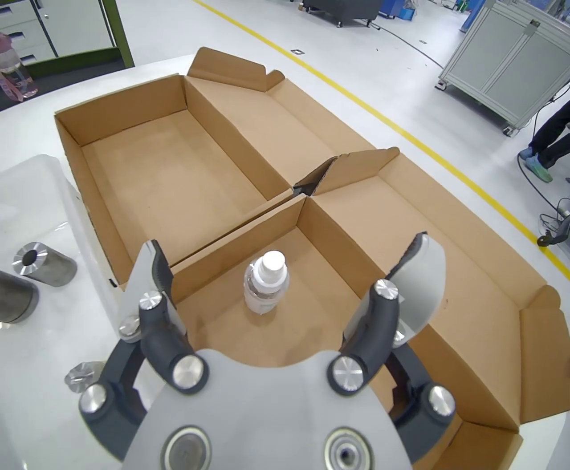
Camera-to-small bottle located at (x=266, y=289) range? Report lengths in cm. No need to be exact. Spell it out.
sixteen centimetres
The surface at (x=131, y=78): more than 20 centimetres from the lens or not? Yes or no?
yes
How far from the camera would you say the surface at (x=192, y=72) is? Report lengths in cm. No need to be exact. Spell it out.
thirty-seven centimetres
Would the surface at (x=66, y=424) be more than 40 centimetres from the camera in this shot? Yes or no?
no
What's the additional depth of the surface at (x=139, y=64) compared with the surface at (x=323, y=315)? Report lengths in cm. No need to be exact. Spell it out.
one hundred twenty-six centimetres
